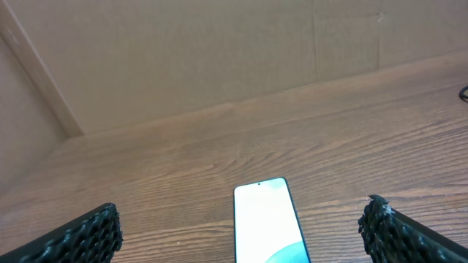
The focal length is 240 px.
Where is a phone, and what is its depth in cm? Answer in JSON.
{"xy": [270, 242], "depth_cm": 25.2}
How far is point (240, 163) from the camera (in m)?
0.394
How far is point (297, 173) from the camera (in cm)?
34.2
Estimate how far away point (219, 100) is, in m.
0.625
